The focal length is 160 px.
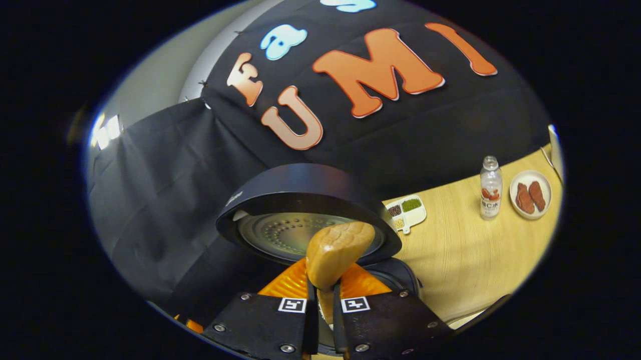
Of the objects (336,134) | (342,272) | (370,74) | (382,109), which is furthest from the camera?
(336,134)

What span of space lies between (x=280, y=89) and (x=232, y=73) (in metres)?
0.364

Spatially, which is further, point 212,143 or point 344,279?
point 212,143

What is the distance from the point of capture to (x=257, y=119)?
69.3 centimetres

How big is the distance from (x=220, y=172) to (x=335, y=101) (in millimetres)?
658

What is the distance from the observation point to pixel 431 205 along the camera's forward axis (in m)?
0.459

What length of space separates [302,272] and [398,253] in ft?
1.302

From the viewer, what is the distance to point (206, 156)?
0.653 m

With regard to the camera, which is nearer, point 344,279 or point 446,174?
point 344,279

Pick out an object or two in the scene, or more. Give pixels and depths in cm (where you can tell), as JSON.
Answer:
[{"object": "table", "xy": [460, 260]}, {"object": "spoon", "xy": [338, 252], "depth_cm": 8.0}, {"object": "small bottle", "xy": [490, 188]}, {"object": "lid", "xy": [306, 220]}]

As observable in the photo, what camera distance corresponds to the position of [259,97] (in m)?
0.604

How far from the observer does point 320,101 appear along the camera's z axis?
53.3 centimetres

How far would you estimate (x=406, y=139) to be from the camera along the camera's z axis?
506 mm

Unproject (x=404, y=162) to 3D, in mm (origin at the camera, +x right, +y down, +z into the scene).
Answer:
(324, -91, 570)

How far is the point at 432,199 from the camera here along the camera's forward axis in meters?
0.478

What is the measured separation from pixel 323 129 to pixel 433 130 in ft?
1.386

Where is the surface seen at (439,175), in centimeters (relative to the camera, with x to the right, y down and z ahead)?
(47.3, -3.6, 52.2)

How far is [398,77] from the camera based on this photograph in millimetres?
361
